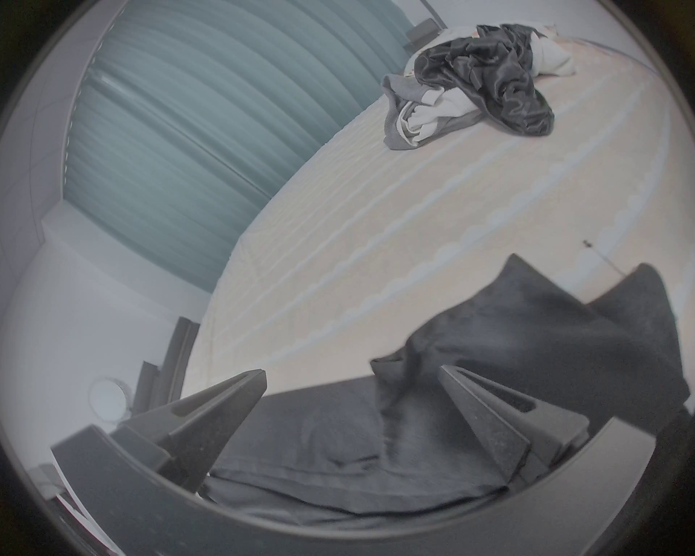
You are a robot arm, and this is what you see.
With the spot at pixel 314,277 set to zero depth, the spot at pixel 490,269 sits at -16 centimetres.
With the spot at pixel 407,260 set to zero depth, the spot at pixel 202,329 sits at 57 centimetres.
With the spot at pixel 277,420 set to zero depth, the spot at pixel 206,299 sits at 184 centimetres.
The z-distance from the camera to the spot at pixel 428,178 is 22 centimetres.
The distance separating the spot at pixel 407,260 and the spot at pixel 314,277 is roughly 15 centimetres.
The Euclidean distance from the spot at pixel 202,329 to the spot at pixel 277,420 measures 85 centimetres.
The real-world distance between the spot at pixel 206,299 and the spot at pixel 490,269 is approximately 269 centimetres.
